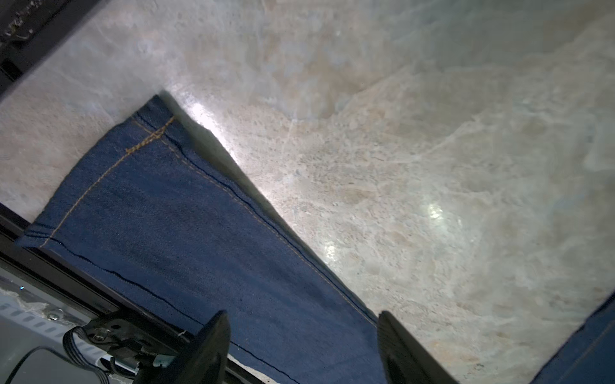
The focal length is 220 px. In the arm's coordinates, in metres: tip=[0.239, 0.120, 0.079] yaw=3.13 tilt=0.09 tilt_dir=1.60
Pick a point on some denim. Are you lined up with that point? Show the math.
Denim: pixel (146, 218)
Spot straight below the gripper: (303, 213)
Offset right in the picture ≈ -0.114 m
Offset up in the picture ≈ -0.002 m
Picture right, in the arm's axes = (cos(yaw), sin(yaw)) = (cos(3.13), sin(3.13)) = (-1.000, 0.012)
Picture up, in the arm's axes = (-sin(yaw), cos(yaw)) = (-0.012, -1.000)
Move = offset right × picture right + offset up × picture up = -0.114 × (-1.000, 0.012) + (-0.002) × (-0.012, -1.000) = (0.114, 0.001) m
Goal = tip + move = (0.239, 0.120) + (0.114, 0.001) = (0.353, 0.121) m
Length of the move = √(0.114² + 0.001²) = 0.114 m
Lined up (within 0.02 m)? 0.114 ≥ 0.02, so no
